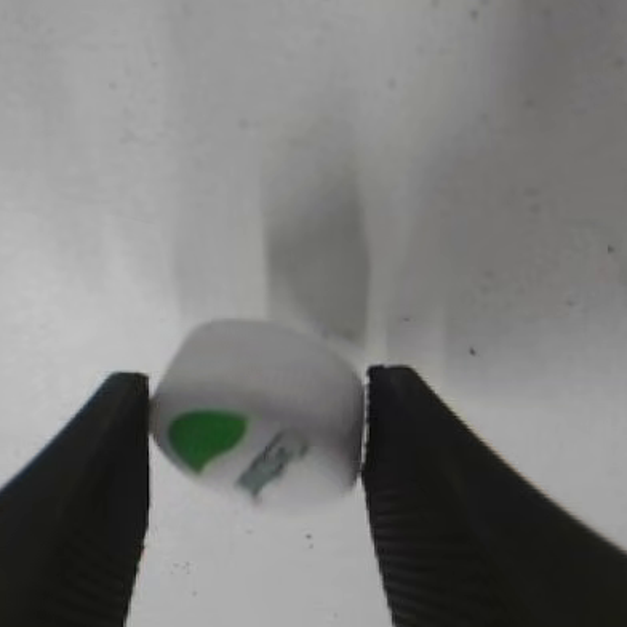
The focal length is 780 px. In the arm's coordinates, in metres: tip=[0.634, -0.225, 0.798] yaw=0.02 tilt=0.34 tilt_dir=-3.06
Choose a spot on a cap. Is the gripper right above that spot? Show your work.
Cap: pixel (259, 429)
Spot straight below the gripper: (258, 428)
Gap right in the picture ≈ 0.004 m
Gap up in the picture ≈ 0.010 m
Picture right, in the arm's axes = (cos(yaw), sin(yaw)) = (cos(0.02), sin(0.02)) = (1.000, 0.020)
Picture up, in the arm's axes = (-sin(yaw), cos(yaw)) = (-0.020, 1.000)
Move = gap right · picture right + gap up · picture up = 0.004 · (1.000, 0.020) + 0.010 · (-0.020, 1.000) = (0.004, 0.010) m
Goal = tip + move = (0.634, -0.225) + (0.004, 0.010) = (0.638, -0.215) m
Length of the move = √(0.004² + 0.010²) = 0.011 m
Lined up (within 0.02 m)? 0.011 < 0.02, so yes
